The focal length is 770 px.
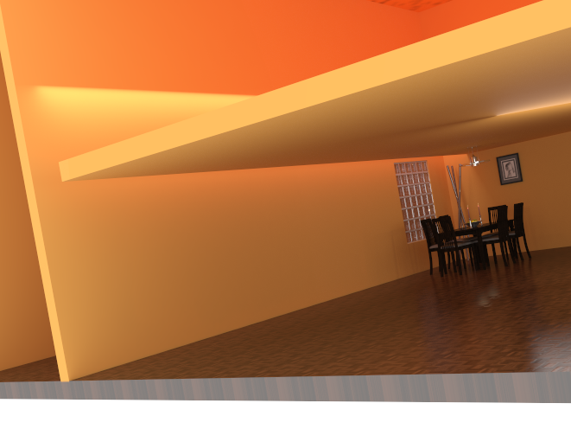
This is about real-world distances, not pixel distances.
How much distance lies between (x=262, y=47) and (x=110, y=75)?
2550 mm

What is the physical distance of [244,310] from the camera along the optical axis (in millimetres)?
8599

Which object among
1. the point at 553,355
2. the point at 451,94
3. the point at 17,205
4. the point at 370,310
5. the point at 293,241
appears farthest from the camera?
the point at 293,241

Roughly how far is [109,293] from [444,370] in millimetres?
3733

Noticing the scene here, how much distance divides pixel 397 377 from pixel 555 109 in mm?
4361

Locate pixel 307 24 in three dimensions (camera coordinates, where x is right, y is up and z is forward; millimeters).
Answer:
(298, 2539, 10450)

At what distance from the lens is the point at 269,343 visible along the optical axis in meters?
6.86

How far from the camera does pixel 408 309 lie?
7634mm

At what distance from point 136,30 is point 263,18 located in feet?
7.27

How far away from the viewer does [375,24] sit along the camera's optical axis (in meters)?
11.9

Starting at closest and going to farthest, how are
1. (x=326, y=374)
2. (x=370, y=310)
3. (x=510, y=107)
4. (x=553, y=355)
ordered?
(x=553, y=355), (x=326, y=374), (x=510, y=107), (x=370, y=310)

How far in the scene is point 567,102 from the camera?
740cm

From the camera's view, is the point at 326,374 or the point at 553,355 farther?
the point at 326,374

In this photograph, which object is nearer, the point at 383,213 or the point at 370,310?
the point at 370,310

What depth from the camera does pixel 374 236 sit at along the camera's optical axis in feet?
36.0

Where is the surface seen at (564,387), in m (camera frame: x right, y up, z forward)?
(1.46, -0.90, 4.00)

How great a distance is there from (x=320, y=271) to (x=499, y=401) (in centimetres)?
567

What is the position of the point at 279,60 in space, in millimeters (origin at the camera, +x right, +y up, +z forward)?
(-79, 1937, 9827)

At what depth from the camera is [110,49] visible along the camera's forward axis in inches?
302

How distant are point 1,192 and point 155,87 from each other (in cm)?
226

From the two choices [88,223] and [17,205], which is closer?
[88,223]

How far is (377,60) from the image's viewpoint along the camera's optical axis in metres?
4.51

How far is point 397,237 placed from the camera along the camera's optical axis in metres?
11.5
